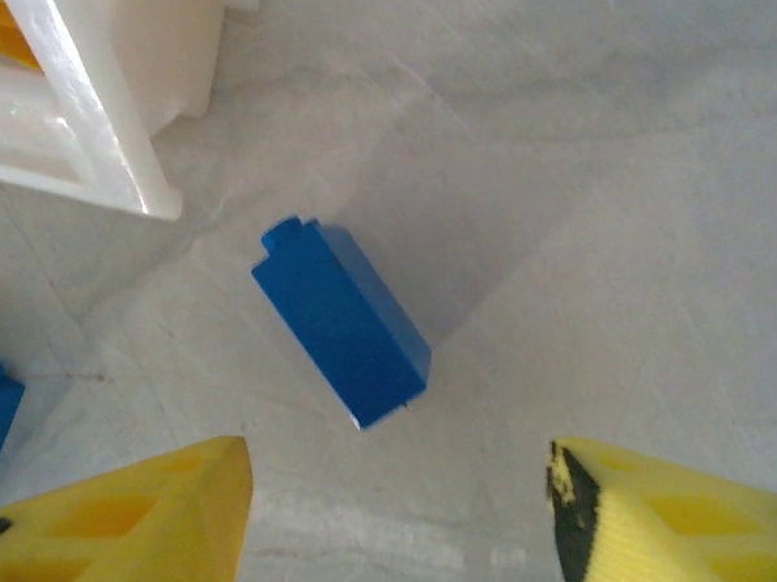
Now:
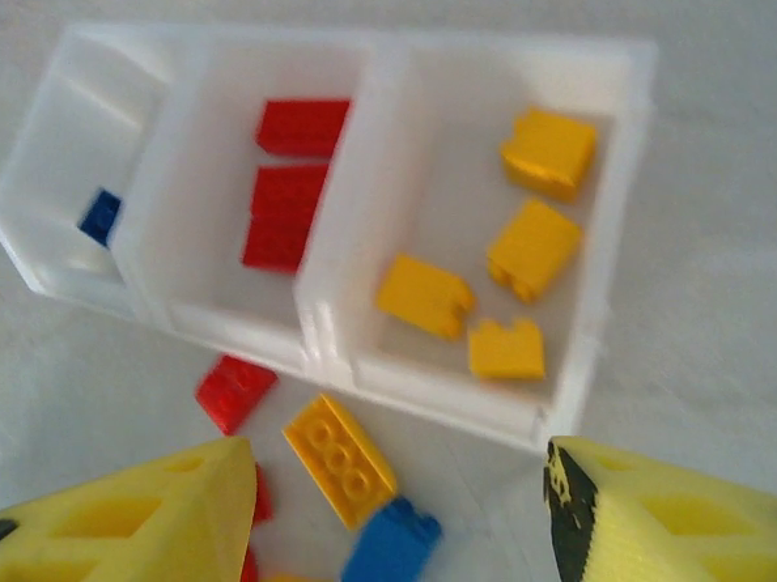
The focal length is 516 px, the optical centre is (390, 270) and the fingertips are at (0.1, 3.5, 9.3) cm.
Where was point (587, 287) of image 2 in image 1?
out of view
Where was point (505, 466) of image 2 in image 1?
[122, 258]
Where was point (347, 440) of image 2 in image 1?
out of view
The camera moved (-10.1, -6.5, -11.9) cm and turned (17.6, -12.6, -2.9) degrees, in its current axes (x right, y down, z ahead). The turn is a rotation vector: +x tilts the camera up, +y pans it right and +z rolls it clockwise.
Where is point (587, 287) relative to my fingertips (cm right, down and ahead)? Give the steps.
Same point in image 1: out of view, so can't triangulate
Depth ≈ 19.9 cm
Right of the camera = (x − centre x) × depth ÷ focal length = (587 − 390) × 19.9 ÷ 516 = 7.6 cm
Down from the camera = (y − centre y) × depth ÷ focal length = (287 − 270) × 19.9 ÷ 516 = 0.7 cm
From the fingertips = (right, down, depth) − fingertips = (7.6, 0.7, 19.9) − (0.1, 3.5, 9.3) = (7.5, -2.8, 10.6) cm
If I closed now, would that point be between the fingertips? no
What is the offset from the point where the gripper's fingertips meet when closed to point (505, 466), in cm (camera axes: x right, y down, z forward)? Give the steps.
Same point in image 1: (122, 258)
Lens distortion: small
Corrected for the turn = (122, 258) rotated by (-17.6, 12.6, 2.9) degrees = (244, 405)
Parallax in x = 244 − 505 = -261 px
Pixels from centre = 244 − 390 = -146 px
Depth = (focal length × move right − pixels from centre × move ahead) ÷ parallax = (516 × (-10.1) − (-146) × (-11.9)) ÷ (-261) = (-5211.6 − 1737.4) ÷ (-261) = -6949 ÷ (-261) = 26.6 cm
Right of the camera = (x − centre x) × depth ÷ focal length = (505 − 390) × 26.6 ÷ 516 = 5.9 cm
Down from the camera = (y − centre y) × depth ÷ focal length = (466 − 270) × 26.6 ÷ 516 = 10.1 cm
From the fingertips = (right, down, depth) − fingertips = (5.9, 10.1, 26.6) − (0.1, 3.5, 9.3) = (5.8, 6.6, 17.3) cm
If I closed now, would that point be between the fingertips? no
